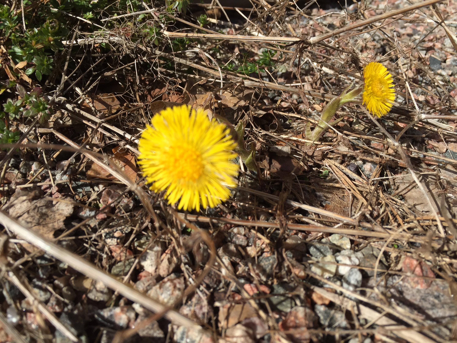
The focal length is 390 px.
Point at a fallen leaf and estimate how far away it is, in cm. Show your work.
Position in the image: (39, 213)
Edges: (7, 204), (64, 220)
Size in pixels = √((64 - 7)² + (220 - 204)²) = 59 px
True size ≈ 2.0 cm
Depth = focal length · true size / size in pixels = 390 · 2.0 / 59 = 13.2 cm
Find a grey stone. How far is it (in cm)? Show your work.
Position in the image: (168, 289)
Edges: (153, 298), (183, 280)
Size in pixels = √((183 - 153)² + (298 - 280)²) = 35 px
True size ≈ 1.1 cm
Depth = focal length · true size / size in pixels = 390 · 1.1 / 35 = 12.3 cm
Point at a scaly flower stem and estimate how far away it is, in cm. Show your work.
Position in the image: (331, 113)
Edges: (307, 144), (358, 87)
Size in pixels = √((358 - 307)² + (144 - 87)²) = 76 px
True size ≈ 3.0 cm
Depth = focal length · true size / size in pixels = 390 · 3.0 / 76 = 15.4 cm
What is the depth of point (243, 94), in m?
0.169
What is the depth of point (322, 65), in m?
0.178
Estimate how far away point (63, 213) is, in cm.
13.5
